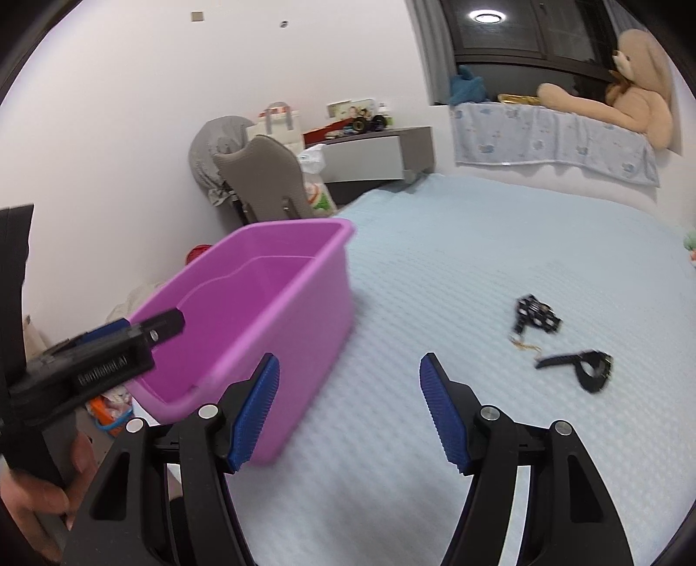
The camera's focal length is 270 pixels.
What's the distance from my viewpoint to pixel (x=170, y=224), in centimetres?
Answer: Somewhere near 112.5cm.
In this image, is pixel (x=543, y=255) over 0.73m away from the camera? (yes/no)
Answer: no
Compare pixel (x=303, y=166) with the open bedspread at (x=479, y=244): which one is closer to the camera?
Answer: The nearer one is the open bedspread at (x=479, y=244).
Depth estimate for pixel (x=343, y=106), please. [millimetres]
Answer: Its depth is about 1254mm.
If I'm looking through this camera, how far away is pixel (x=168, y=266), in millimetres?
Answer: Depth: 1164mm.
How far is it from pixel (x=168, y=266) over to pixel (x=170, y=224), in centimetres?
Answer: The distance is about 22.4cm.
